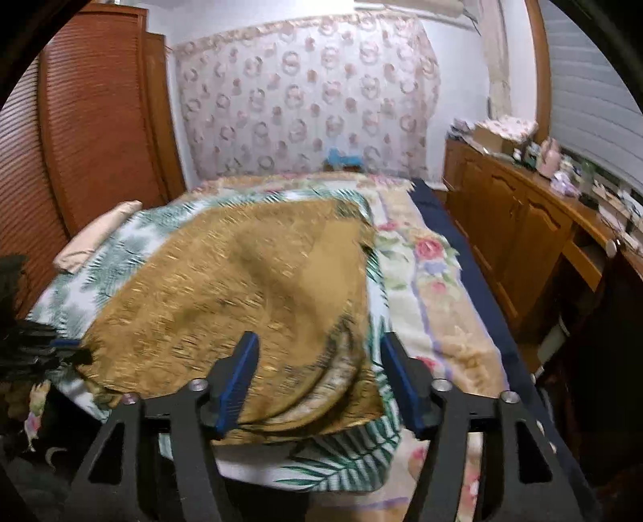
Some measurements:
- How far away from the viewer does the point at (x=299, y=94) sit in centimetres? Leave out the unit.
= 163.6
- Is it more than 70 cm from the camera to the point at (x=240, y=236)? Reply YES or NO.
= NO
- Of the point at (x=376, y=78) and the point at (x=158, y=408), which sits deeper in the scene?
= point at (x=376, y=78)
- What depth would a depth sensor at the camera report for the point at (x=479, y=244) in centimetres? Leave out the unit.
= 138.6
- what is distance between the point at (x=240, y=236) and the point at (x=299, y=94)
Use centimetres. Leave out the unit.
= 193.0
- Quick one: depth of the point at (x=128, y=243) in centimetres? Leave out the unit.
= 35.6
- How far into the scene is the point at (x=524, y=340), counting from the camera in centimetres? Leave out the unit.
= 98.7
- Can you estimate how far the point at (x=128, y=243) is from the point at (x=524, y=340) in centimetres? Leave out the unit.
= 164.8
